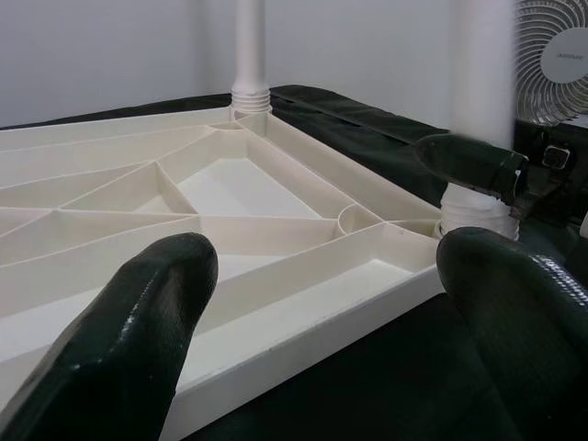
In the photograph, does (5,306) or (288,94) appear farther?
(288,94)

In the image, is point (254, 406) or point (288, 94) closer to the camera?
point (254, 406)

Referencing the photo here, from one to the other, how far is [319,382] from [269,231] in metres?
0.117

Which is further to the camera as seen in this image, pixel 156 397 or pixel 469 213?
pixel 469 213

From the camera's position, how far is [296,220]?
0.270 metres

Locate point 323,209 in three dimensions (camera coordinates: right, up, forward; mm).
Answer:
(21, 8, 308)

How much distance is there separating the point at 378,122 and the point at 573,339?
53.4 centimetres

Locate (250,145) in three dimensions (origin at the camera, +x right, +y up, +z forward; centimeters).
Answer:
(-5.2, 8.1, 40.6)

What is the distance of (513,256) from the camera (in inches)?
2.99

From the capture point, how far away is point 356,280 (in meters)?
0.241

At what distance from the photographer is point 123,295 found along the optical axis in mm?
65

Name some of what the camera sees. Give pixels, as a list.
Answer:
- fan [551, 54]

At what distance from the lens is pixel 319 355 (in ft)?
0.630

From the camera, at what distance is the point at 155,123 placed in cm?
39.6

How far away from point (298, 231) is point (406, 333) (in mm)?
102

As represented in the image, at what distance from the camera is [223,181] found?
1.191ft

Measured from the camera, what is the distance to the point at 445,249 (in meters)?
0.097

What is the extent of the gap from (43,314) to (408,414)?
0.204m
